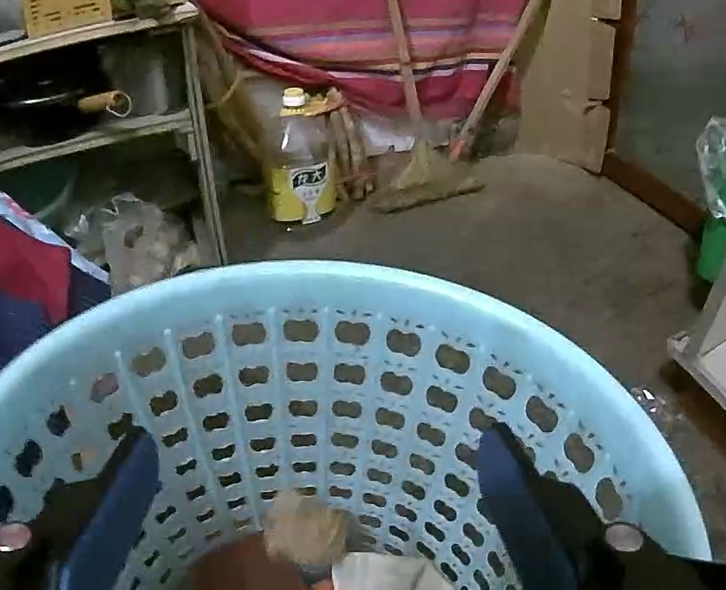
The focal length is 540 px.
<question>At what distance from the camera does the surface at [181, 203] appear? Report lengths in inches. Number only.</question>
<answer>44.1</answer>
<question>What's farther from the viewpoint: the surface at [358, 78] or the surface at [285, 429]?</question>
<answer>surface at [358, 78]</answer>
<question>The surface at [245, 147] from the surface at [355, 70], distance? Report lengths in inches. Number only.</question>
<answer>15.1</answer>
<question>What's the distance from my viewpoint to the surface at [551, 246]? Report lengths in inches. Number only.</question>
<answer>48.7</answer>
